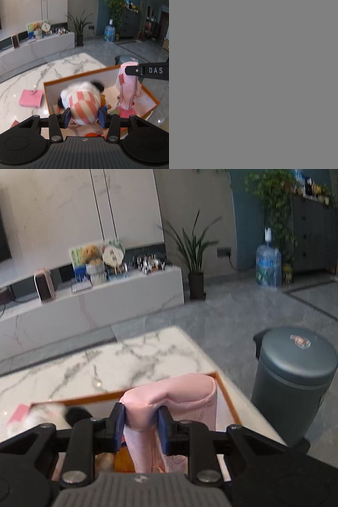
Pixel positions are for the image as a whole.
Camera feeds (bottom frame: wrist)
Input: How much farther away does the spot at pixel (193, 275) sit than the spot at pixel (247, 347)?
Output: 0.55m
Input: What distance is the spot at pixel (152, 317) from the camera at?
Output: 1.77m
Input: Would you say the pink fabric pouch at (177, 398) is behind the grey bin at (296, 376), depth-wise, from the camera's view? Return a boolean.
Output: False
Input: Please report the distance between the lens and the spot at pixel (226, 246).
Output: 2.13m
